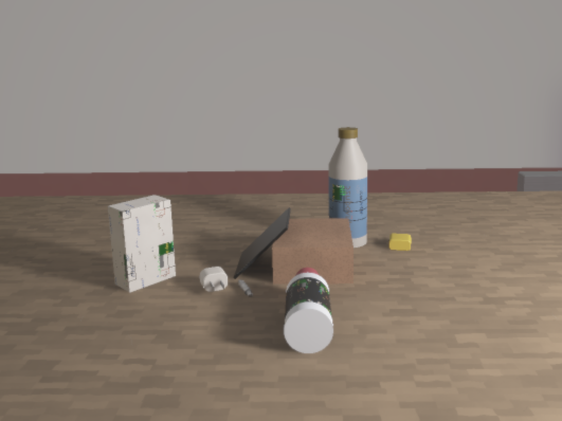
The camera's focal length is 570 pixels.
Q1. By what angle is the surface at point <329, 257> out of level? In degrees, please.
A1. 90

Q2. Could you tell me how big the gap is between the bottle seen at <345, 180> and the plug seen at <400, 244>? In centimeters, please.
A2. 3.6

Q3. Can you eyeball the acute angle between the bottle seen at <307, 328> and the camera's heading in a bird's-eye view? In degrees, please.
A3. 2

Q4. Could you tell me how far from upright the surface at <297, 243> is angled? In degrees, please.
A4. 88

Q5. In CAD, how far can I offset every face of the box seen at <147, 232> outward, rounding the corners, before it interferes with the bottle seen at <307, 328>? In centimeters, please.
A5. 18.0

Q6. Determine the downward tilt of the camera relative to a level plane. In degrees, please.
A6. 17

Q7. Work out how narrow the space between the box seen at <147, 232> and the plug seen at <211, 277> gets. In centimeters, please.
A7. 5.3

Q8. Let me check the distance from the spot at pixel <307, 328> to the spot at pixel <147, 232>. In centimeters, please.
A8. 27.2

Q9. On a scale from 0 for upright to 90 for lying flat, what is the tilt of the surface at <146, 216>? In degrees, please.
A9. 0

